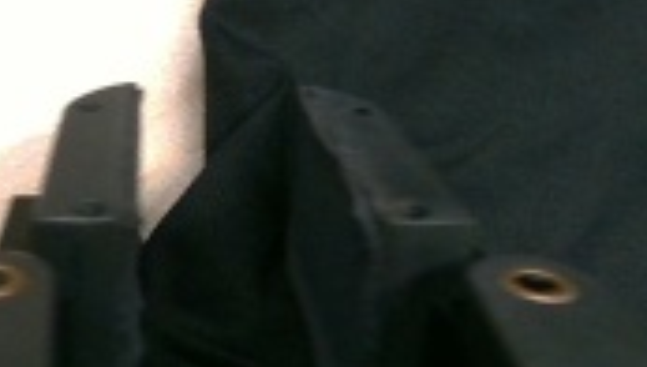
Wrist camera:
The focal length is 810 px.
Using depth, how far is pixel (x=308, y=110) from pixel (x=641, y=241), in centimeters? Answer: 6.0 cm
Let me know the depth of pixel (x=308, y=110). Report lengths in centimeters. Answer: 9.5 cm
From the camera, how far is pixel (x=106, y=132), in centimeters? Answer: 8.6 cm
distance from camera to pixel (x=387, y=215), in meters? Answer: 0.076 m
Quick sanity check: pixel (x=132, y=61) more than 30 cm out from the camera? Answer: no
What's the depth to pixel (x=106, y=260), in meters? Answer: 0.072 m
